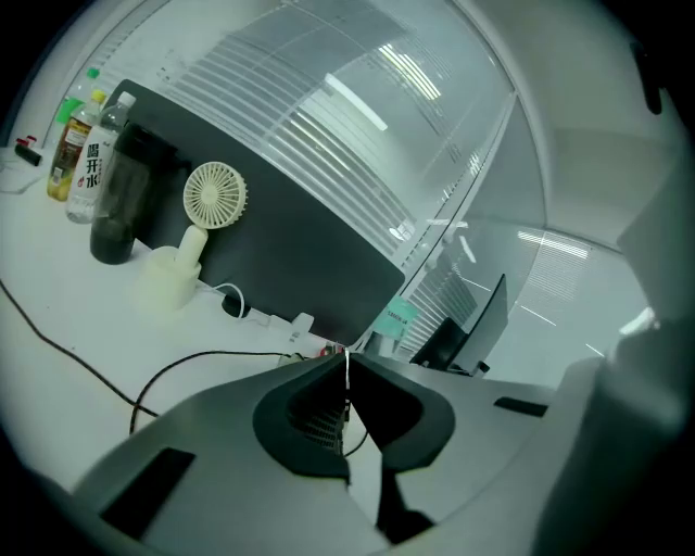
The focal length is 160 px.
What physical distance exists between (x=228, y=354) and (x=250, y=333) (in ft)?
0.206

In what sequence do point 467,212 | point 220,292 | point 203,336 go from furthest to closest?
point 467,212
point 220,292
point 203,336

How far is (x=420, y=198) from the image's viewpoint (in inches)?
16.07

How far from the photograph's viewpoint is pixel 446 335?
565 mm

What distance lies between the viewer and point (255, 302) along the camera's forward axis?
28.4cm

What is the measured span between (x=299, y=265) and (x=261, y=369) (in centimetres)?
18.0

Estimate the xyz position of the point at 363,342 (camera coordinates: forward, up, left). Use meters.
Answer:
(0.399, -0.171, -0.042)

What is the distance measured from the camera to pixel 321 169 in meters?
0.311

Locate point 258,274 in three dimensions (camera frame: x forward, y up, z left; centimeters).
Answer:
(26.7, 0.3, 15.3)

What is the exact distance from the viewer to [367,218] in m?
0.378

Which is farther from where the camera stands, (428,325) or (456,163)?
(428,325)

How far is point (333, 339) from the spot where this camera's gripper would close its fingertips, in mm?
291

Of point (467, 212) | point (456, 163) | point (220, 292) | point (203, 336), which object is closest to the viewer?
point (203, 336)

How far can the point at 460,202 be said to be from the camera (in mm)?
428

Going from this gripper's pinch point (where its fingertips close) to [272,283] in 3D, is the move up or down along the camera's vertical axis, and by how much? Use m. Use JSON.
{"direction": "up", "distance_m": 0.038}

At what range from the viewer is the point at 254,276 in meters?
0.266

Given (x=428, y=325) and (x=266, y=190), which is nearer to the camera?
(x=266, y=190)

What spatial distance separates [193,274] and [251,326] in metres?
0.131

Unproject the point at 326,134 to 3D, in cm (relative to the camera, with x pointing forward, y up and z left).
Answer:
(28.6, 30.5, 4.4)

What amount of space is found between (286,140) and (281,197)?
0.508 ft

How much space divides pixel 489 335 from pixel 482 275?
0.275 m

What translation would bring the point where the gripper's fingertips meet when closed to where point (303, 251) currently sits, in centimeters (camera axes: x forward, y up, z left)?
(16.9, 9.6, 8.3)

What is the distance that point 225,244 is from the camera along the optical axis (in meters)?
0.229

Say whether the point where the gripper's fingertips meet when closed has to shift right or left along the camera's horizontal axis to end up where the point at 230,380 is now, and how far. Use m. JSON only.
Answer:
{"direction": "left", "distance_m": 0.150}

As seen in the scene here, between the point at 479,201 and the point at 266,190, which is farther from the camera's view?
the point at 479,201

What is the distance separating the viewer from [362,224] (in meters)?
0.378

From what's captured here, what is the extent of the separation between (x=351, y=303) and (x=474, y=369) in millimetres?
916
